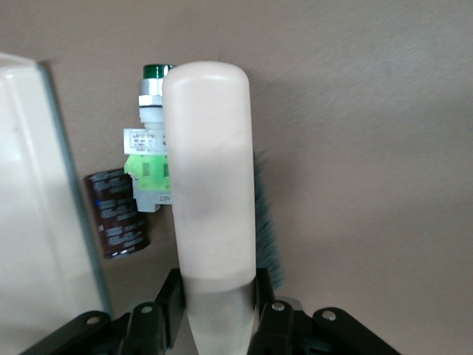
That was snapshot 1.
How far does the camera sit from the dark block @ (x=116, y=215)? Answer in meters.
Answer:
The dark block @ (x=116, y=215) lies at roughly 0.171 meters from the camera.
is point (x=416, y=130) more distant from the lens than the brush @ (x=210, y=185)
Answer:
Yes
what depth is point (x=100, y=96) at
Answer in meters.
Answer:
The depth of point (x=100, y=96) is 0.178 meters.
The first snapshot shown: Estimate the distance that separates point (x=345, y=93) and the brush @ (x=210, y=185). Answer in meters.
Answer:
Measured point to point, point (x=345, y=93) and the brush @ (x=210, y=185) are 0.098 meters apart.
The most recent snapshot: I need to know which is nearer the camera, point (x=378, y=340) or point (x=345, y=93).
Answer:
Between point (x=378, y=340) and point (x=345, y=93), the lens is nearest to point (x=378, y=340).
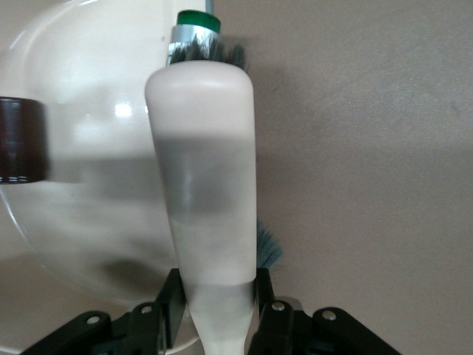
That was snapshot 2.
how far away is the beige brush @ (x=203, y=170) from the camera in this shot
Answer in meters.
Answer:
The estimated depth of the beige brush @ (x=203, y=170) from the camera is 0.109 meters.
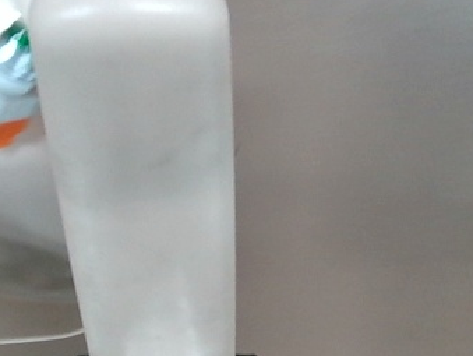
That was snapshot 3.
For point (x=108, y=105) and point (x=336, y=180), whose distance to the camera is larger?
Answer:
Of point (x=108, y=105) and point (x=336, y=180), the camera is farther from point (x=336, y=180).
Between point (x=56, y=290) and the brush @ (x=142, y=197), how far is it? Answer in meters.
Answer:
The vector from the brush @ (x=142, y=197) to point (x=56, y=290) has a length of 0.235 meters.
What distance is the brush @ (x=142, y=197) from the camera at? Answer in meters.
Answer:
From the viewpoint of this photo, the brush @ (x=142, y=197) is 0.128 meters away.
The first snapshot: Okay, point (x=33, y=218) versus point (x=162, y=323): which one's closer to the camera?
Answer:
Checking point (x=33, y=218) against point (x=162, y=323), the one with less depth is point (x=162, y=323).
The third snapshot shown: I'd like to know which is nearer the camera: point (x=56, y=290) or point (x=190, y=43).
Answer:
Of point (x=190, y=43) and point (x=56, y=290), the one nearer the lens is point (x=190, y=43).
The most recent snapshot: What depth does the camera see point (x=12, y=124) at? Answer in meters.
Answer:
Point (x=12, y=124) has a depth from the camera of 0.300 meters.
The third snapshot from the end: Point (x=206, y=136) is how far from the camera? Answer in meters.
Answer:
Measured from the camera, point (x=206, y=136) is 0.121 meters away.
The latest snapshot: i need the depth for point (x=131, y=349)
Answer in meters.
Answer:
The distance from the camera to point (x=131, y=349) is 0.143 meters.
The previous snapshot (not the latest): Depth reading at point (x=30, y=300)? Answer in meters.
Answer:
The distance from the camera to point (x=30, y=300) is 0.184 meters.
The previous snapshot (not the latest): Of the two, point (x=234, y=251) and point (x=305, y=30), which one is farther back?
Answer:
Depth comparison of point (x=234, y=251) and point (x=305, y=30): the farther is point (x=305, y=30).
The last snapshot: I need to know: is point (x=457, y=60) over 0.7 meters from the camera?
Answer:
No
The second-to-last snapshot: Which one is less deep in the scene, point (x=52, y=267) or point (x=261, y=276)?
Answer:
Between point (x=52, y=267) and point (x=261, y=276), the one that comes first in depth is point (x=261, y=276).
